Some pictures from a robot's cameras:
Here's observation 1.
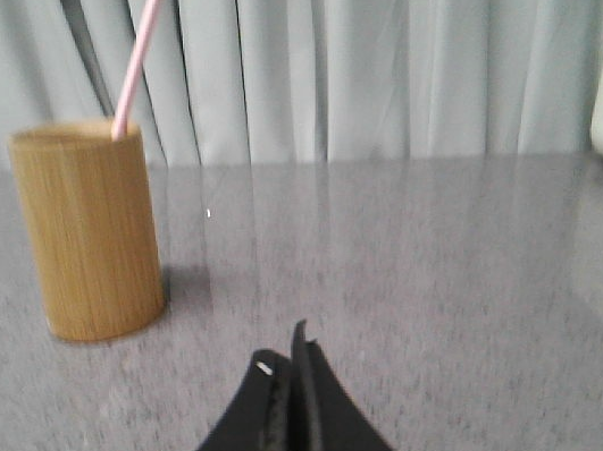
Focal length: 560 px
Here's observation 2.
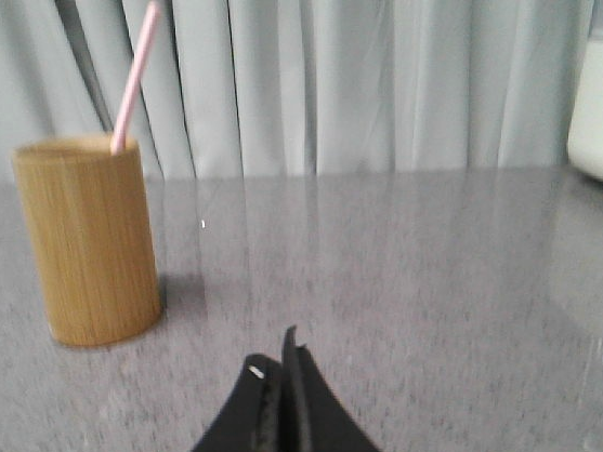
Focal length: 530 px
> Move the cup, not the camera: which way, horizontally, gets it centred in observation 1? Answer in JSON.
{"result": "right"}
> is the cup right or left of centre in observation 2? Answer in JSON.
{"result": "left"}
